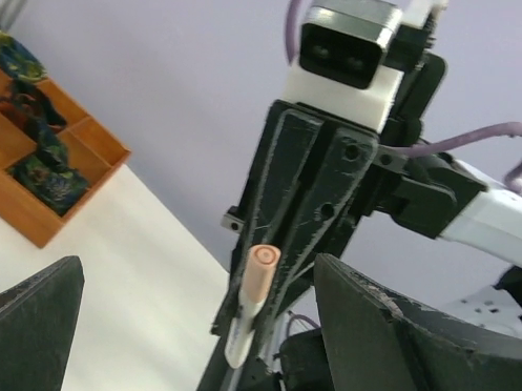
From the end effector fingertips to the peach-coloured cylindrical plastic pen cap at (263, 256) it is 1.3 in.
